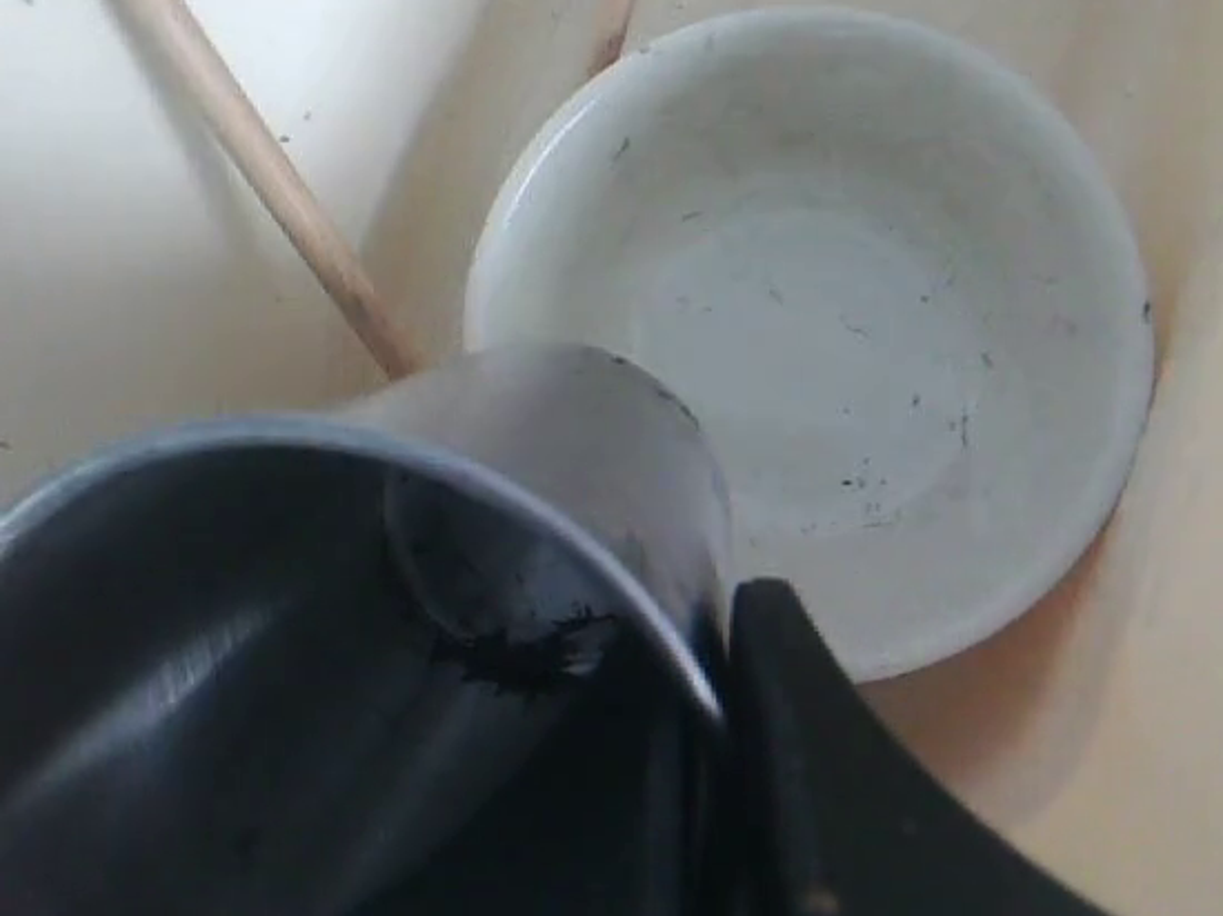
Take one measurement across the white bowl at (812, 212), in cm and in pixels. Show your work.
Physical span ≈ 13.6 cm
Edge pixels: (594, 82), (1103, 520)
Span in the image = √((1103 − 594)² + (520 − 82)²) = 672 px
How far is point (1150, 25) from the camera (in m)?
0.27
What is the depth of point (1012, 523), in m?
0.23
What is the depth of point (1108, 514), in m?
0.21
